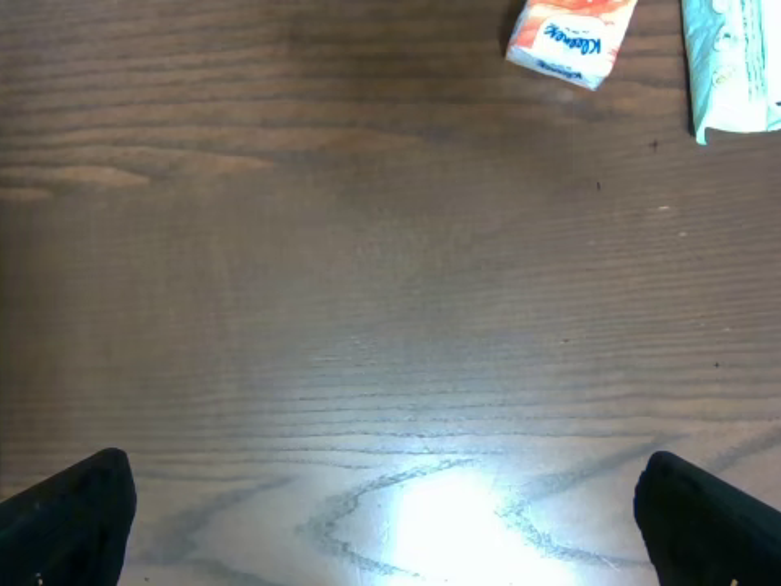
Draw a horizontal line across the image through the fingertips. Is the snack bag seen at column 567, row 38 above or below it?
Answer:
above
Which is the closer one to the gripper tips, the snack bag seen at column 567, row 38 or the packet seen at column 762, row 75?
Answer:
the snack bag
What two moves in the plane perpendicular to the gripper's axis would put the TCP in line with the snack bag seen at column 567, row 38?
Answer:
9.4 cm right, 7.2 cm up
